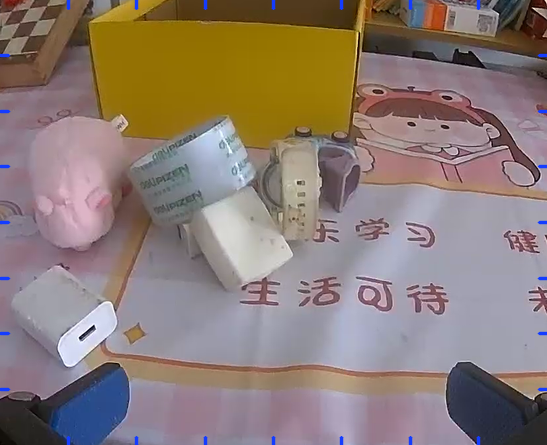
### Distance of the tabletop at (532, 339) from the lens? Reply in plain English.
Roughly 280 mm.

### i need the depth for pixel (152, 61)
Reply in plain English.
It's about 396 mm away.

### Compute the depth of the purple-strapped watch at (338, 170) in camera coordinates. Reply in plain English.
Somewhere near 362 mm.

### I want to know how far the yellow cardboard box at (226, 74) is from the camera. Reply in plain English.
The depth is 394 mm.

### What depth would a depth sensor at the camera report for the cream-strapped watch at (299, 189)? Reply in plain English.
285 mm.

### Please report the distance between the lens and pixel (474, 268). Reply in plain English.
Roughly 331 mm from the viewpoint.

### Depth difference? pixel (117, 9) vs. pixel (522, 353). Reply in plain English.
Depth difference is 165 mm.

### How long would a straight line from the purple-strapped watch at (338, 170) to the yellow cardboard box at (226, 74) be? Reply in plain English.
Around 125 mm, point to point.

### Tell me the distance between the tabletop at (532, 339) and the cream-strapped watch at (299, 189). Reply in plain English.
Roughly 177 mm.

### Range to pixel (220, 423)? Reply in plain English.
I'd say 238 mm.

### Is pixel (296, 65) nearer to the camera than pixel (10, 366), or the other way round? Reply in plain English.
That would be pixel (10, 366).

